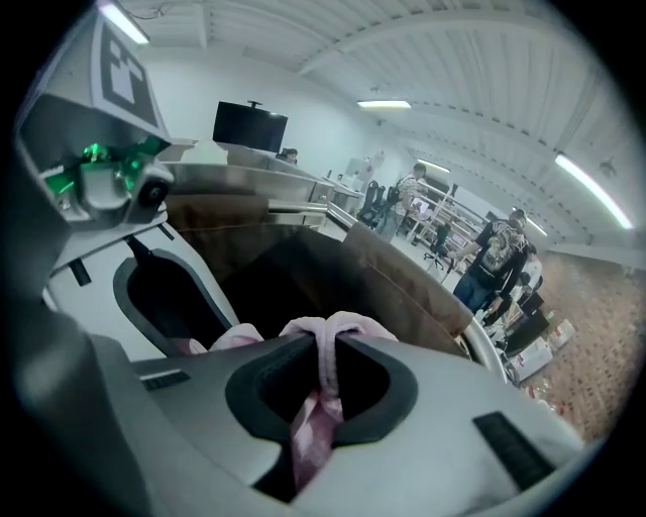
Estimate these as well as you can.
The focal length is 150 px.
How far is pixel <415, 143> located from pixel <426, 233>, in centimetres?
about 274cm

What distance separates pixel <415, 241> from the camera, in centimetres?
about 401cm

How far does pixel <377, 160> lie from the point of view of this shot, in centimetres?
about 371cm

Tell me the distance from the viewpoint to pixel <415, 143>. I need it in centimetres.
about 347cm

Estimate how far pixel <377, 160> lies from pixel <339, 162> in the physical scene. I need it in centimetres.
about 110cm

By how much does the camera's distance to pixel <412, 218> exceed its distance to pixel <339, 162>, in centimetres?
about 56cm

